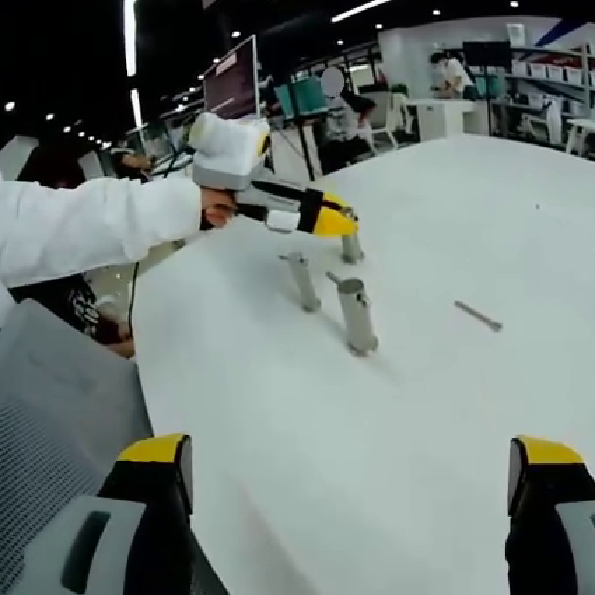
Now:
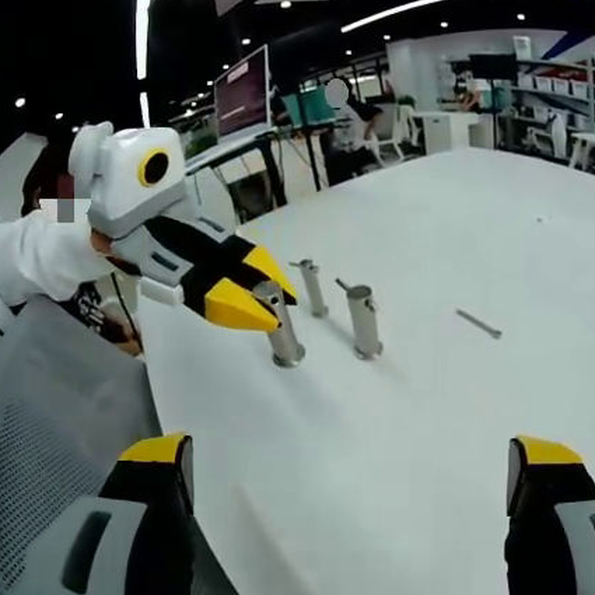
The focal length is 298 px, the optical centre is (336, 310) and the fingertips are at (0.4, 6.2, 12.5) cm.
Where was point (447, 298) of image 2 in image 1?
[444, 290]
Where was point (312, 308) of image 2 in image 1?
[303, 302]
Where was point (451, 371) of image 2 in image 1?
[449, 367]
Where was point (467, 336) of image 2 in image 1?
[465, 328]
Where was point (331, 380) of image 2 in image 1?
[325, 375]
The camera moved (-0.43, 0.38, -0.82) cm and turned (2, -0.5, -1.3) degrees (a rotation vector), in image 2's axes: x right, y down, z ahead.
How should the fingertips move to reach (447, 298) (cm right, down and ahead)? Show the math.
Match in image 1: (444, 290)
Lens distortion: small
Without the rotation = (444, 290) rotated by (-2, 0.5, 1.3) degrees = (447, 303)
Parallax in y = 303 − 298 = 5 px, too small to triangulate
Depth ≈ 29.5 cm
Right of the camera ≈ 11.5 cm
Down from the camera ≈ -1.2 cm
Offset = (right, down, depth) − fingertips = (11.5, -1.2, 29.5) − (0.4, 6.2, 12.5) = (11.1, -7.4, 17.0) cm
Between the fingers? no
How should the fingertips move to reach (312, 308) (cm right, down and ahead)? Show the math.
Match in image 1: (303, 302)
Lens distortion: small
Without the rotation = (303, 302) rotated by (-2, 0.5, 1.3) degrees = (306, 312)
Parallax in x = 306 − 312 = -6 px, too small to triangulate
Depth ≈ 30.7 cm
Right of the camera = (x − centre x) × depth / focal length = (312 − 336) × 30.7 / 298 = -2.5 cm
Down from the camera = (y − centre y) × depth / focal length = (308 − 310) × 30.7 / 298 = -0.2 cm
Offset = (right, down, depth) − fingertips = (-2.5, -0.2, 30.7) − (0.4, 6.2, 12.5) = (-2.9, -6.4, 18.2) cm
Between the fingers? no
